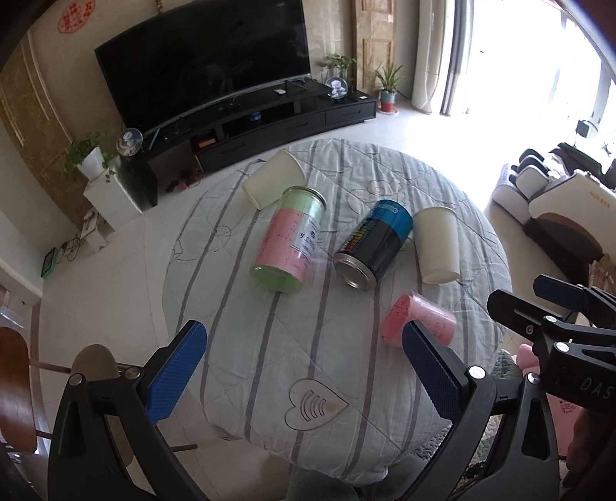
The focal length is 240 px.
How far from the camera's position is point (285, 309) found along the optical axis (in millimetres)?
291

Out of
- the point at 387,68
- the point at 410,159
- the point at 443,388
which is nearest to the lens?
the point at 443,388

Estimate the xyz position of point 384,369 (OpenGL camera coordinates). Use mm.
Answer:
(94, -133, -239)

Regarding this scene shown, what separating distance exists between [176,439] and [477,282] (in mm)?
1223

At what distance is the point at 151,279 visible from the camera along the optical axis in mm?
1176

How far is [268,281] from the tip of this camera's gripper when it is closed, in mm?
159

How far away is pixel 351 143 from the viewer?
1.553 ft

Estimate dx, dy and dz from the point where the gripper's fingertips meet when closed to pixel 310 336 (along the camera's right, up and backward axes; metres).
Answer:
(0.010, -0.063, -0.139)

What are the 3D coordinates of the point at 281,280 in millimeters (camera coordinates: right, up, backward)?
(-25, -31, -274)

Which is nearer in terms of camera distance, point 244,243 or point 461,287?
point 461,287

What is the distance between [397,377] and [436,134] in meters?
2.26

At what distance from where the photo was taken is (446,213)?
0.880 feet

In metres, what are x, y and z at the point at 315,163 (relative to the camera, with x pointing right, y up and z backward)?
(0.025, 0.177, -0.442)

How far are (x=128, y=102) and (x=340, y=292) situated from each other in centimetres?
173.3

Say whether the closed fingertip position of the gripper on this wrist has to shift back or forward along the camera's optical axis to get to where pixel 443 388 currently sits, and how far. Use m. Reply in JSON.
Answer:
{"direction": "back", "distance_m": 0.065}

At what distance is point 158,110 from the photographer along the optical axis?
1.19 meters

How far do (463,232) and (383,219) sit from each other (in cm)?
17.3

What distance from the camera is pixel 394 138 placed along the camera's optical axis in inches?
66.77

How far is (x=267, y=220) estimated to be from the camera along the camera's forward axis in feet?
1.22

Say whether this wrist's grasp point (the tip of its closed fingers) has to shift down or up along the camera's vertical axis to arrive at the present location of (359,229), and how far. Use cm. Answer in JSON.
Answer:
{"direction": "up", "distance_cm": 6.5}

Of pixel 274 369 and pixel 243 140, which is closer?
pixel 274 369

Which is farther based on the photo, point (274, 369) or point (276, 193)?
point (276, 193)

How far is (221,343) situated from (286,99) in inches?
66.45

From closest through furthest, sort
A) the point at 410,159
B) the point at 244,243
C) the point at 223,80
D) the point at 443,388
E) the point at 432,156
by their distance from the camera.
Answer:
the point at 443,388 → the point at 244,243 → the point at 410,159 → the point at 223,80 → the point at 432,156

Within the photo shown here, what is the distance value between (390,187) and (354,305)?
0.23 m

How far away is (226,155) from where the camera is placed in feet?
5.00

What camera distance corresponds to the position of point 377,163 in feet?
1.42
